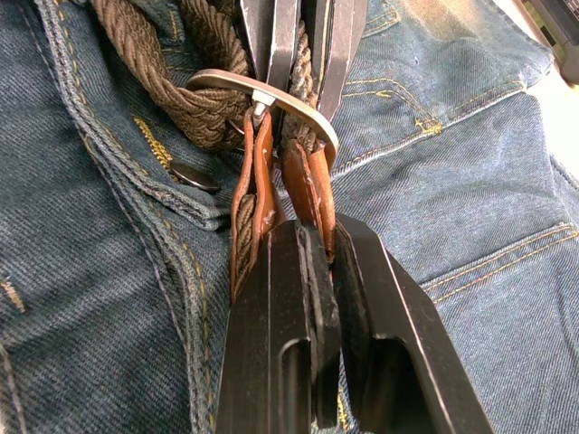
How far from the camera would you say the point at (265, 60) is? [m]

around 0.098 metres

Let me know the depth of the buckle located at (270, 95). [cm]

around 9.2 centimetres

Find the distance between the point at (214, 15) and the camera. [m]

around 0.109 metres

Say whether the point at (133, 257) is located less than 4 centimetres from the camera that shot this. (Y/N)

N

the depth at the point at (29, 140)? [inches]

around 3.9 inches

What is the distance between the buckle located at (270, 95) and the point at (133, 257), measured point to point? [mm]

around 56 millimetres

